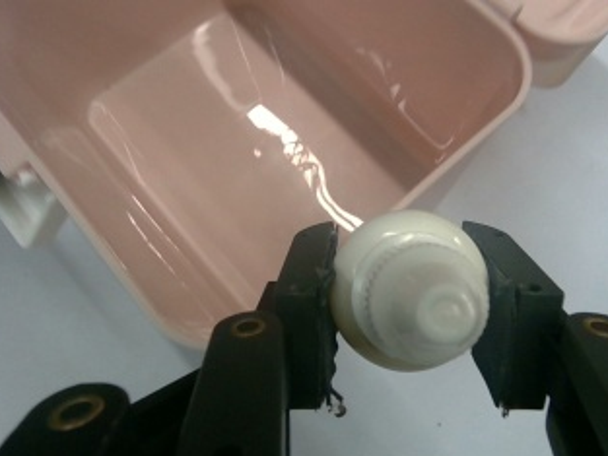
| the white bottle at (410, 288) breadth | 0.029m |
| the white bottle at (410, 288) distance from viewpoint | 0.074m |
